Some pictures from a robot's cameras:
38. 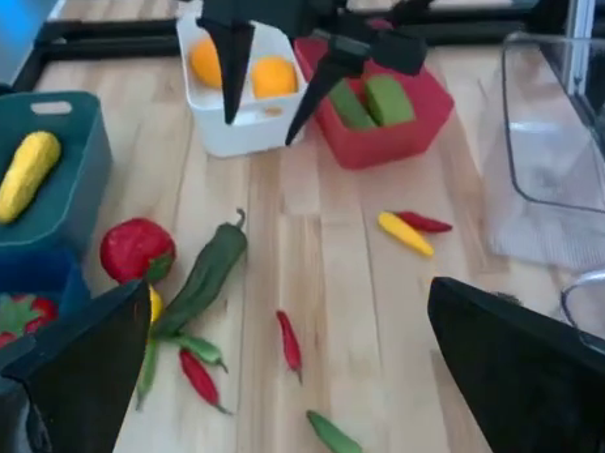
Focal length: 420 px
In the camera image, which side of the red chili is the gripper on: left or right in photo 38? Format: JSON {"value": "right"}
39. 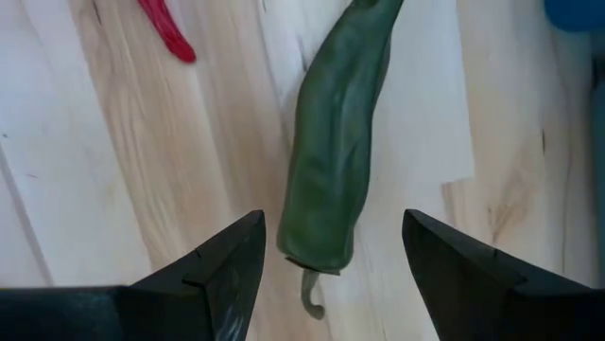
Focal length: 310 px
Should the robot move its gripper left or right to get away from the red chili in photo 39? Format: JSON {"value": "right"}
